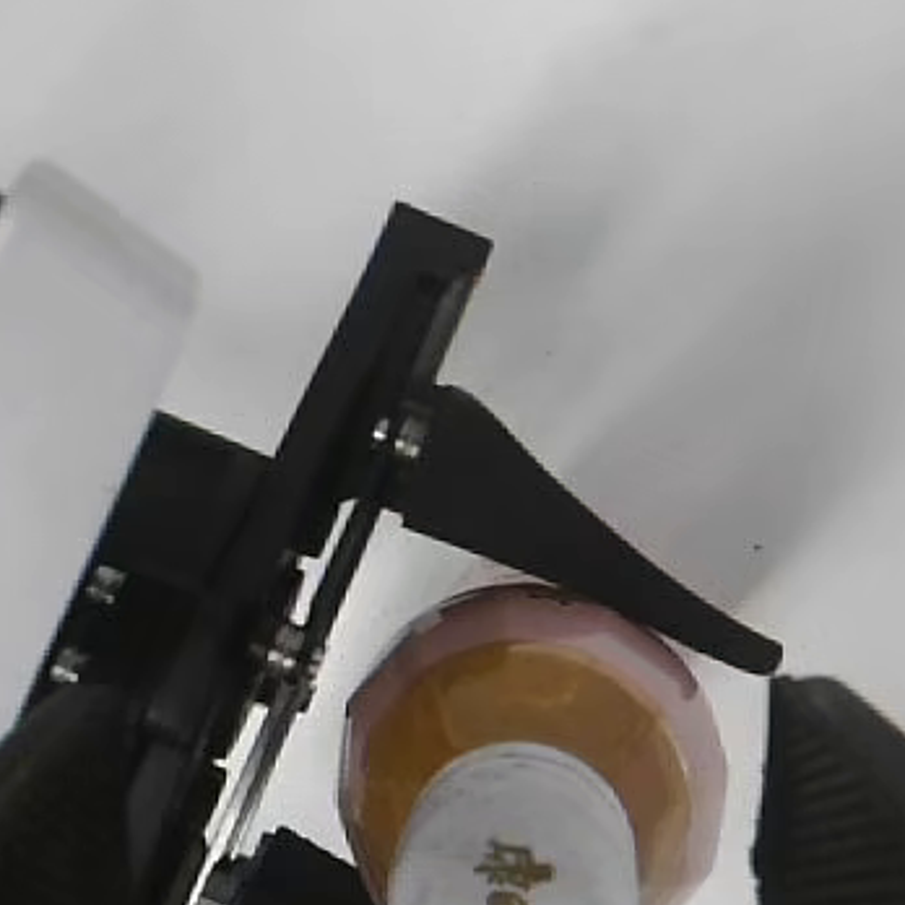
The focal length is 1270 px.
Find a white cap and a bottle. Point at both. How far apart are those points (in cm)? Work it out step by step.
White cap: pixel (513, 877), depth ≈ 14.5 cm
Bottle: pixel (531, 794), depth ≈ 14.8 cm
Gap in the image plane ≈ 0.9 cm
Depth gap = 14.8 - 14.5 = 0.3 cm
Straight-line distance = √(gap in the image plane² + depth gap²) = √(0.9² + 0.3²) = 0.9 cm
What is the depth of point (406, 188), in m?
0.365
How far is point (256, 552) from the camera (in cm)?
18.8
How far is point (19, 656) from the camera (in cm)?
13.0
